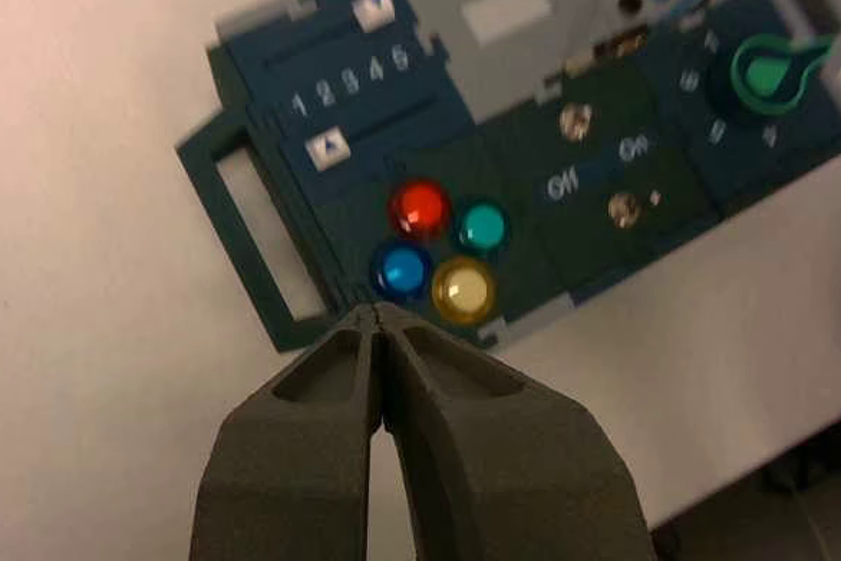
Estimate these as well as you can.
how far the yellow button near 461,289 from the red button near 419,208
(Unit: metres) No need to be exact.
0.04 metres
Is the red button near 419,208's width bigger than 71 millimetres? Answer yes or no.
no
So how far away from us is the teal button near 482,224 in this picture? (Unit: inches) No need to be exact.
12 inches
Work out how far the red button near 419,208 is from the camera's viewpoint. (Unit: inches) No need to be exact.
12 inches
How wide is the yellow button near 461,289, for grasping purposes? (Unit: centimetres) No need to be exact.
3 centimetres
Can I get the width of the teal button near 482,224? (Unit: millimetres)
23 millimetres
